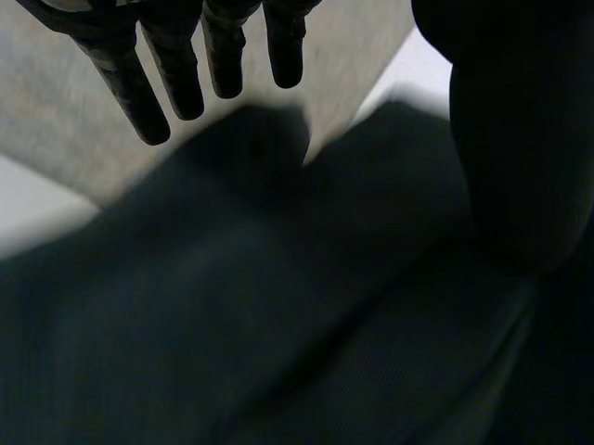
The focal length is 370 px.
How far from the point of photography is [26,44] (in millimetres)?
447

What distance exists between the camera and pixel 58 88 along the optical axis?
1.542ft

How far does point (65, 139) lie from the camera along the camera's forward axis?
1.611 feet

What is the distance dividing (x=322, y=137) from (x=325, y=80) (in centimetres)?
8.4

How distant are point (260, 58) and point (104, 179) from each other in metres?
0.281

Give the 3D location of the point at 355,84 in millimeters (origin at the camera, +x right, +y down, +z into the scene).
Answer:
(87, -215, 555)

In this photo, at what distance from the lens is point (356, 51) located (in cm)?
54.0

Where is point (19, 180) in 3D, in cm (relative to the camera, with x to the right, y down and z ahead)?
(-36.4, -5.9, 47.2)

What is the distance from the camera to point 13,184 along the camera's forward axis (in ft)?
1.531

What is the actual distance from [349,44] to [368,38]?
1.18 inches

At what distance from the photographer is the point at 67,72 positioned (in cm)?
46.7

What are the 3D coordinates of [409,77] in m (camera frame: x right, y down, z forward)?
(0.143, -0.190, 0.464)

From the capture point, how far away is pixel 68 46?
0.458 metres

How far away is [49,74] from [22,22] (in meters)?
0.060

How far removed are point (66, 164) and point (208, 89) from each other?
223 mm

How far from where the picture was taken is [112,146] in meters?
0.507

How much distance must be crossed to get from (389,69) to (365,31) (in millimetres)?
65

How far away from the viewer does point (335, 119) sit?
0.566 m
